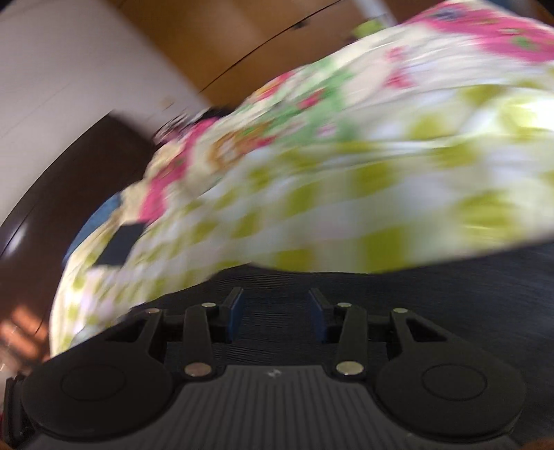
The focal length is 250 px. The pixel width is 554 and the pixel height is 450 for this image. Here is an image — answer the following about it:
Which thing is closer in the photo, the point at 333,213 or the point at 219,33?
the point at 333,213

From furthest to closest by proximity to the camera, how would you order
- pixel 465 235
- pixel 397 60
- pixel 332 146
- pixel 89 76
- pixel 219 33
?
pixel 219 33 → pixel 89 76 → pixel 397 60 → pixel 332 146 → pixel 465 235

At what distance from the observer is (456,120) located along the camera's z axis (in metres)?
0.250

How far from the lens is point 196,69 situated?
1949mm

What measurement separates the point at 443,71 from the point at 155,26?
2.429 meters

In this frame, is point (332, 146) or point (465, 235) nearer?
point (465, 235)

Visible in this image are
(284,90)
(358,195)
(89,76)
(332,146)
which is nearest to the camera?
(358,195)

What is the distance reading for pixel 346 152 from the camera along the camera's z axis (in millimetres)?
350

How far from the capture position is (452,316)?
0.131 m

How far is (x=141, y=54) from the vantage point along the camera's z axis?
65.44 inches

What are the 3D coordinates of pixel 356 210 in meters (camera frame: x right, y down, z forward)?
(0.095, -0.022, 0.288)

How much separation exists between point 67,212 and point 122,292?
0.722 meters

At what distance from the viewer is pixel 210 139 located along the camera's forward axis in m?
0.920

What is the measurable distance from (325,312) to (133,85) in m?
2.172

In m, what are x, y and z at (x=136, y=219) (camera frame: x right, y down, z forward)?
(-0.556, -0.044, 0.946)

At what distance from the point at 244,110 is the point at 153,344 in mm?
1033

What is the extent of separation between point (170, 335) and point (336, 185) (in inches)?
11.75

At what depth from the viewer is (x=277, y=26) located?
1.561 m

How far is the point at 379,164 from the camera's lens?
1.000ft

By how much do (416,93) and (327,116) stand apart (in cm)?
19.5

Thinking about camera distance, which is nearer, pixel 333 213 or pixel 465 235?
pixel 465 235

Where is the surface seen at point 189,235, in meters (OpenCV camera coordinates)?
(-0.172, 0.011, 0.509)

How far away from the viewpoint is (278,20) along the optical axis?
1522 mm
